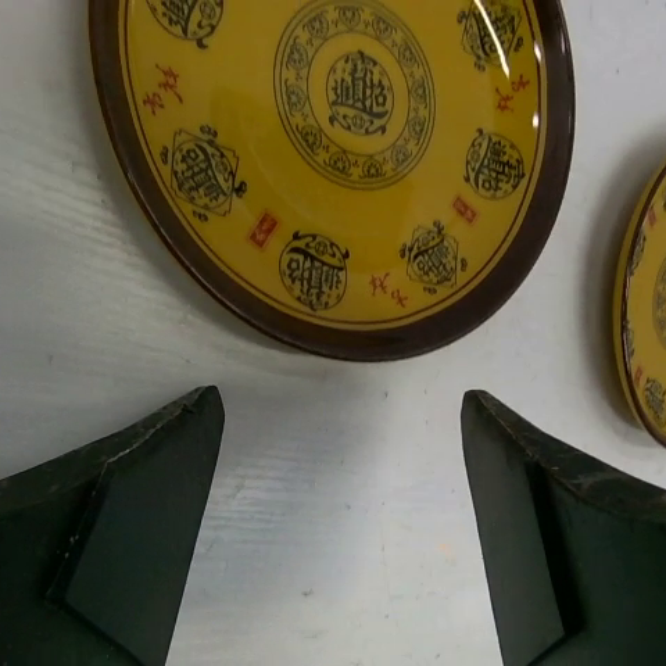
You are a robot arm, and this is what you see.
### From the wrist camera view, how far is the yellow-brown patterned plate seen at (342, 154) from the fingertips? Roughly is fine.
3 inches.

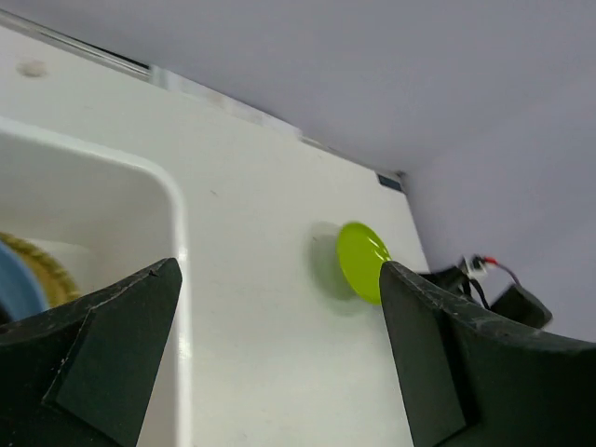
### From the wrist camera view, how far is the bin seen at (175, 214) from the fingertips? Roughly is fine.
7 inches.

